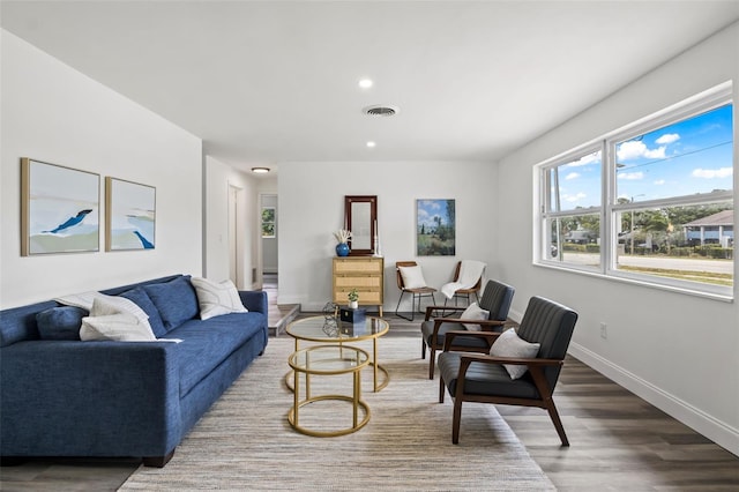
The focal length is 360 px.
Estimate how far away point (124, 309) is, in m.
2.520
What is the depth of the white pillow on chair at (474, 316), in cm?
319.5
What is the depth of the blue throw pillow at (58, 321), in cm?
210.0
